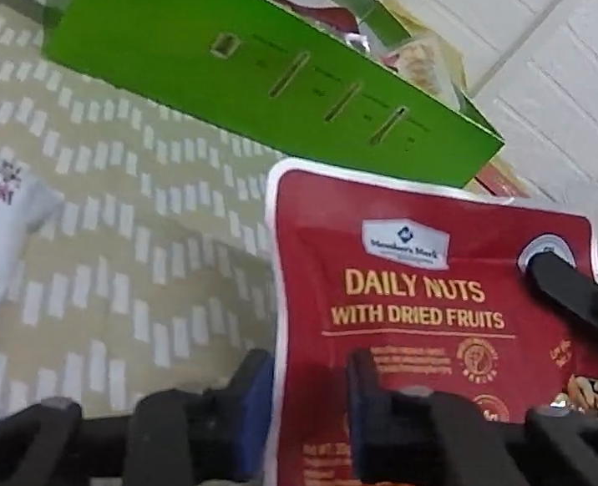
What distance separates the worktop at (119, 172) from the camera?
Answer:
23.1 centimeters.
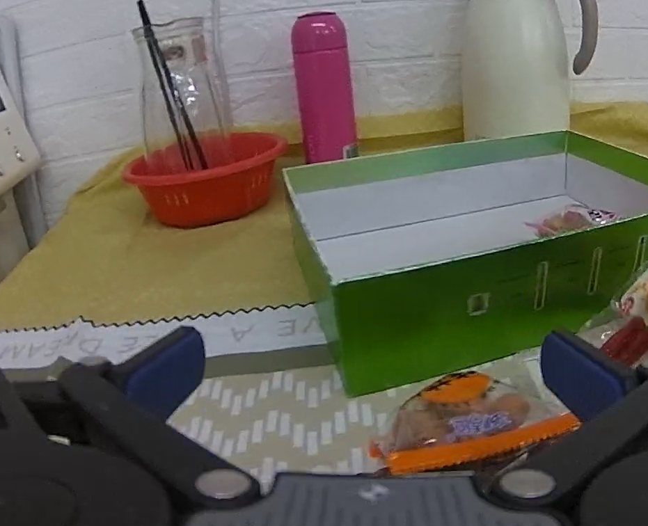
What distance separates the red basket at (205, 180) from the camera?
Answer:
48.6 centimeters.
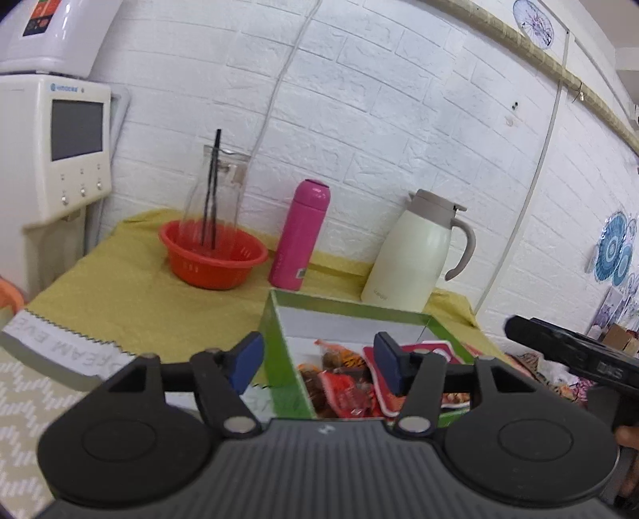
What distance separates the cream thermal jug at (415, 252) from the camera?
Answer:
53.4 centimeters.
